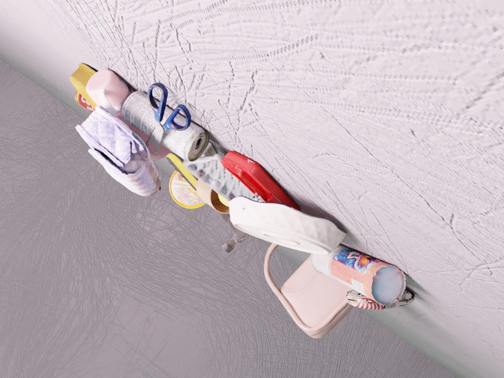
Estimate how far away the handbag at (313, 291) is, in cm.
108.5
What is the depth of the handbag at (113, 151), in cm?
83.3
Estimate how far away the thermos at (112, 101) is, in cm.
87.7
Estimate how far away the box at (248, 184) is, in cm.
85.3
